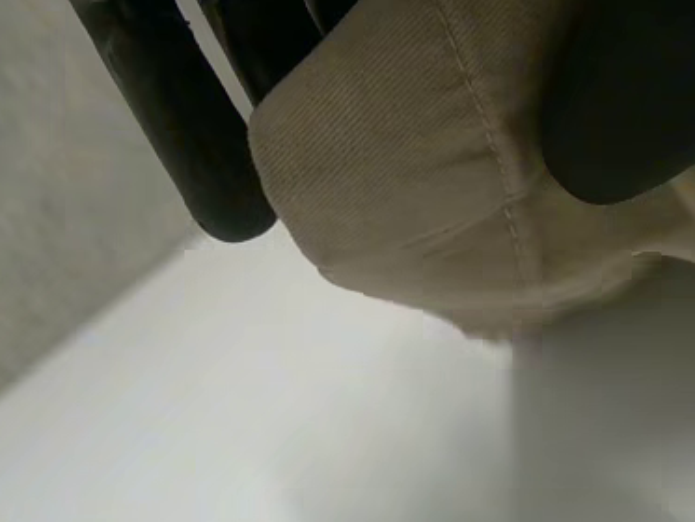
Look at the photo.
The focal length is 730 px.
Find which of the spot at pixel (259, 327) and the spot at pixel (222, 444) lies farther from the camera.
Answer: The spot at pixel (259, 327).
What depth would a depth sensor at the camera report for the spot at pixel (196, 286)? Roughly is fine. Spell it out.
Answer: Fifty-nine centimetres.
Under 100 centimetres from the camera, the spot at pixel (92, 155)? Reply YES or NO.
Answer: YES.
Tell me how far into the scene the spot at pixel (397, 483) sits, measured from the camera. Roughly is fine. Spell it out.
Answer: Thirty centimetres.
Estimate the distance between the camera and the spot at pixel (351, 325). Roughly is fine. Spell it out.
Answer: Forty centimetres.
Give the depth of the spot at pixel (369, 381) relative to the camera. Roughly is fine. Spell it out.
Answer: Thirty-six centimetres.
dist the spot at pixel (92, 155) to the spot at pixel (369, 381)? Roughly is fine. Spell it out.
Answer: Thirty-eight centimetres.
